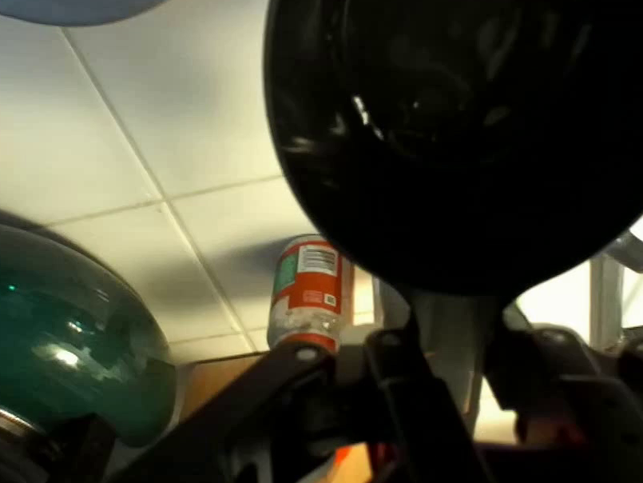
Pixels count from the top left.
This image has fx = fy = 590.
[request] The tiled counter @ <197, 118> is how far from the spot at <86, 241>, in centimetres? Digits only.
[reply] 11.3
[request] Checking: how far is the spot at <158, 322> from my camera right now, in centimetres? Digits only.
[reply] 38.8
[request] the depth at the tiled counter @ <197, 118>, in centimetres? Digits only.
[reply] 28.2
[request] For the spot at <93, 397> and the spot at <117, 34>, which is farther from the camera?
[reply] spot at <93, 397>
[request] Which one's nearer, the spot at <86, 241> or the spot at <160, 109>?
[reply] spot at <160, 109>
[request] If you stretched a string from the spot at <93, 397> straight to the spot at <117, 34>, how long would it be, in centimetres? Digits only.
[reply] 18.3
